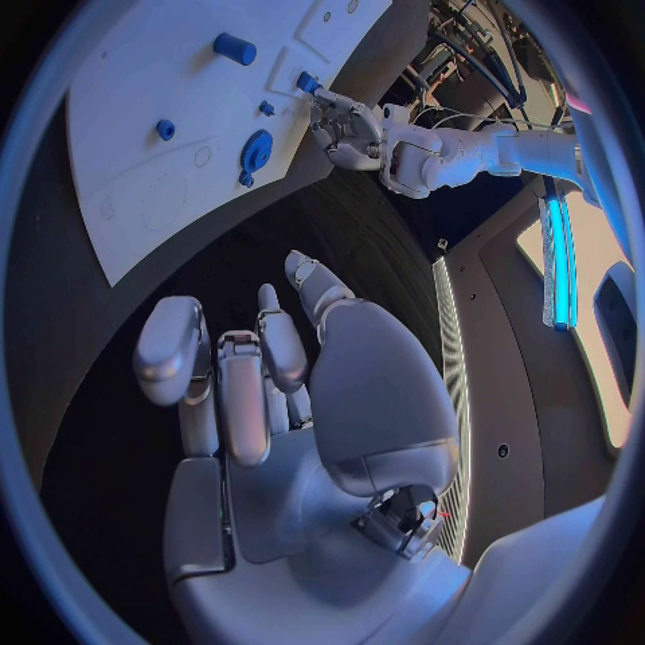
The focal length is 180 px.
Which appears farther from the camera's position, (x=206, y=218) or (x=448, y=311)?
(x=448, y=311)

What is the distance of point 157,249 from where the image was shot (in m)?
0.19

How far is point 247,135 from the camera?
0.628ft

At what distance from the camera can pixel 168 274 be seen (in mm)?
244

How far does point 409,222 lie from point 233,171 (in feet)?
9.42

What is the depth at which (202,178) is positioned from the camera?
0.584 feet

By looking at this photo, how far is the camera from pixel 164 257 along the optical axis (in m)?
0.21

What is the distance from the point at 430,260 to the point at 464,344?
5.166 feet

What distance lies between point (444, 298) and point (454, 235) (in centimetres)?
117.1

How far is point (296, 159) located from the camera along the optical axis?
0.38 meters

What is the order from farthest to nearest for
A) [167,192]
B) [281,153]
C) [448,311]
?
[448,311], [281,153], [167,192]

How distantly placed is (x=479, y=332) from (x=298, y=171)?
179.0 centimetres

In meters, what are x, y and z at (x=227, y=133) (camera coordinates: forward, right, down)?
(0.161, -0.110, -0.186)

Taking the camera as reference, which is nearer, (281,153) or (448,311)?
(281,153)

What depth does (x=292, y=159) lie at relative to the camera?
0.35 m

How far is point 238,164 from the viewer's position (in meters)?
0.22

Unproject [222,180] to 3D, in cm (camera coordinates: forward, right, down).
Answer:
(21.7, -14.0, -16.9)

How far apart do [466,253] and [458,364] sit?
1.61m

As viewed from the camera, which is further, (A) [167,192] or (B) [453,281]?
(B) [453,281]

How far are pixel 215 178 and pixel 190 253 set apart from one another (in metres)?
0.13

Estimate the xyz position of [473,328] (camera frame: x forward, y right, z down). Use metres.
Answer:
(1.347, 1.488, 0.047)

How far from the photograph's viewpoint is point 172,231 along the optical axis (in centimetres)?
19.0

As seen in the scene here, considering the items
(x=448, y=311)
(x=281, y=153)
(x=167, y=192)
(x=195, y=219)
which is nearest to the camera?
(x=167, y=192)
